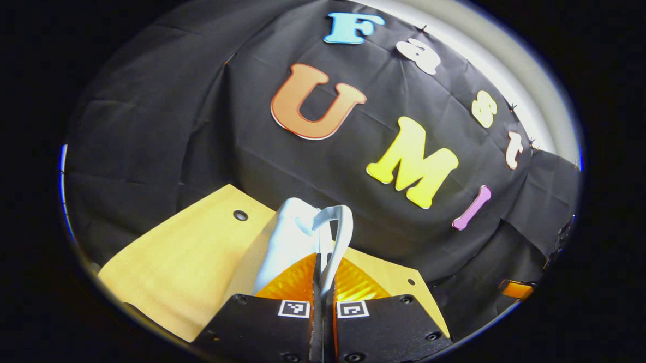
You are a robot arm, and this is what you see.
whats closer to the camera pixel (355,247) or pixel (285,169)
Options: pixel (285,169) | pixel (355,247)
pixel (285,169)

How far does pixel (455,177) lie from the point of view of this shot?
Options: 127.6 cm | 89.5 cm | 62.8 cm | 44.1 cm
62.8 cm

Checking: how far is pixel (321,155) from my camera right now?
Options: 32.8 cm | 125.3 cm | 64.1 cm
64.1 cm

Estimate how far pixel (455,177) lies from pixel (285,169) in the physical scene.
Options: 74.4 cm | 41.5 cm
74.4 cm

